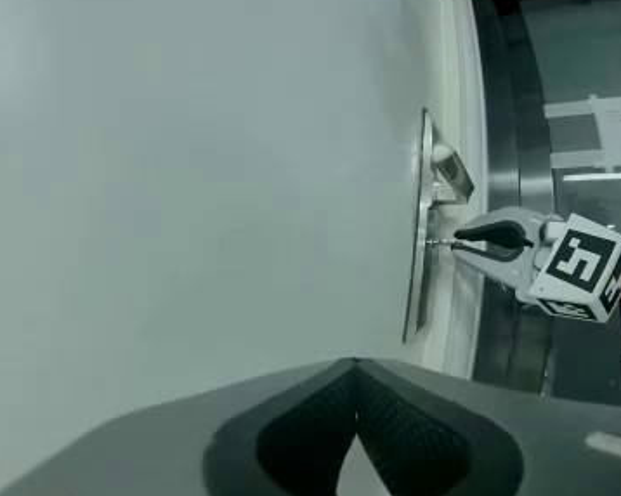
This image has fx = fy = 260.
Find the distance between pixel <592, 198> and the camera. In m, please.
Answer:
0.460 m.
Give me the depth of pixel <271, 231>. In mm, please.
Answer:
It's 166 mm away.
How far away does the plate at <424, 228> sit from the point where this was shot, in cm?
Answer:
Roughly 32.1 cm.
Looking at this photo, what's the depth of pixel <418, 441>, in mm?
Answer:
About 66 mm.
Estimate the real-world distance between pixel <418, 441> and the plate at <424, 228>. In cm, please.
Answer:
It's about 29.4 cm.
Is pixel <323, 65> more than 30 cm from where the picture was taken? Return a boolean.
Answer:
False
